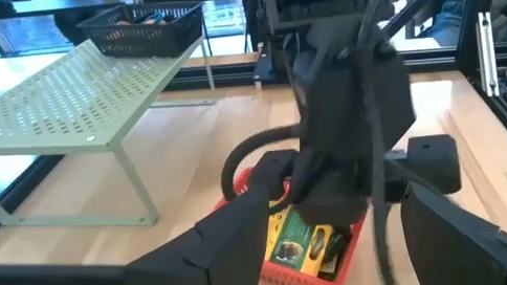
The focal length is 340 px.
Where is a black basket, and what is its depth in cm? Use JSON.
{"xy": [124, 40], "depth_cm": 50.3}
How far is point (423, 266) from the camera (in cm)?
9.0
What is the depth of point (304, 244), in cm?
35.0
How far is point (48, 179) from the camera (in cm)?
51.8
